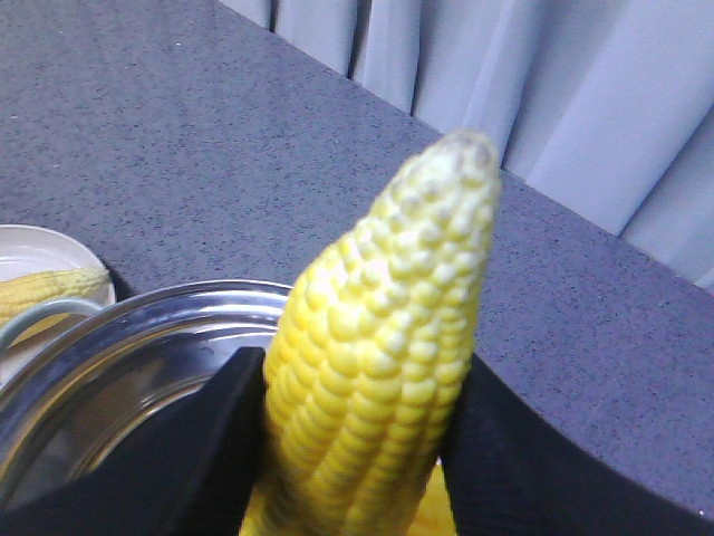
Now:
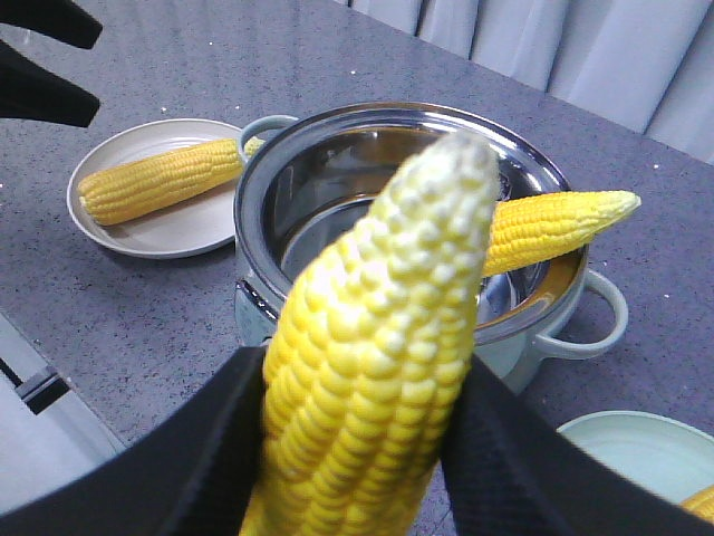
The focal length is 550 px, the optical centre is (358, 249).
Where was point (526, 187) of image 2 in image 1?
hidden
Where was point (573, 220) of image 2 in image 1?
out of view
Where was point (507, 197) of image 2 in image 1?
hidden
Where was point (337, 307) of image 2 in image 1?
moved
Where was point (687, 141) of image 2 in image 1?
[672, 250]
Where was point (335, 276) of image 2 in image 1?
moved
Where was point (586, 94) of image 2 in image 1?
[549, 177]
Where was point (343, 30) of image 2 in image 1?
[258, 67]
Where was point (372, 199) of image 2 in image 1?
hidden
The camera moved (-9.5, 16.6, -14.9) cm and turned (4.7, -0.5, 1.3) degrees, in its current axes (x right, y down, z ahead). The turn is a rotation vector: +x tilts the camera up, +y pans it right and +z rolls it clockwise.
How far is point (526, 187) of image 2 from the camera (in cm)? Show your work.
Same point in image 1: hidden, so can't triangulate
Depth ≈ 41.7 cm
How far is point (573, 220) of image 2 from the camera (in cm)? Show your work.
Same point in image 1: out of view, so can't triangulate
Depth ≈ 33.8 cm
